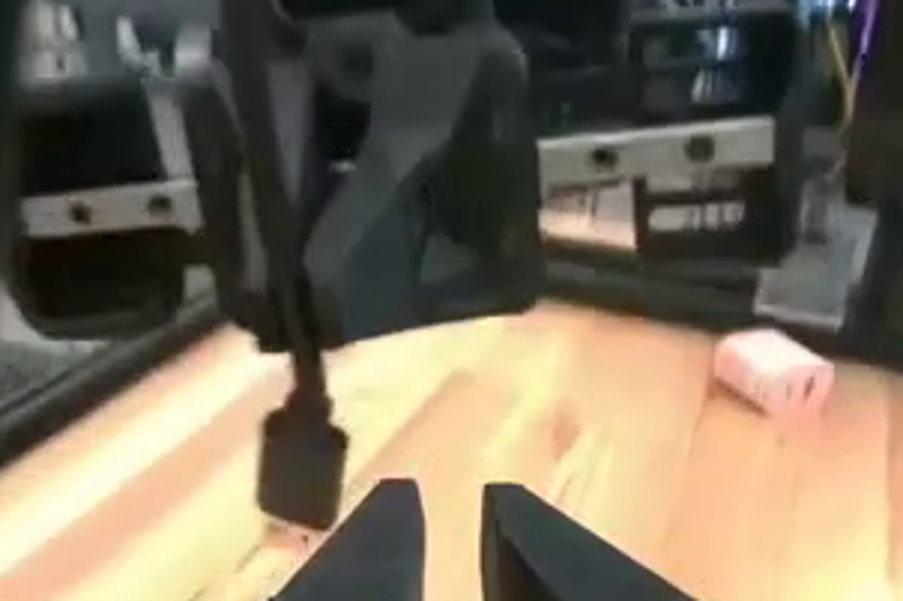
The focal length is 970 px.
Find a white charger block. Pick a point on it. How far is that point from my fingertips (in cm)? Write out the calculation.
Where the fingertips would meet: at (453, 531), depth ≈ 11.0 cm
White charger block: at (769, 369), depth ≈ 49.2 cm
Forward = object depth - fingertip depth = 49.2 - 11.0 = 38.2 cm
Right of the fingertips ≈ 19.7 cm
Down from the fingertips ≈ -1.5 cm
Distance = √(forward² + right² + down²) = √(38.2² + 19.7² + (-1.5)²) = 43.0 cm
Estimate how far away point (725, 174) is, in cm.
21.4
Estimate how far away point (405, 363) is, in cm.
53.7
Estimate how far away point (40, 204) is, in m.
0.234
